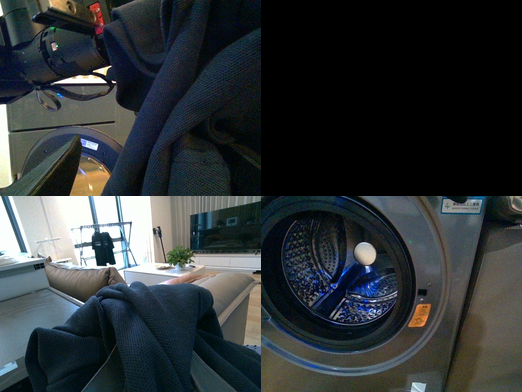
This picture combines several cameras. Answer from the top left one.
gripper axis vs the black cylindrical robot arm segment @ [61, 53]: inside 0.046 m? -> no
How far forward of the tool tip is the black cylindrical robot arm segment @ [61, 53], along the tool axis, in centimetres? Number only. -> 6.0
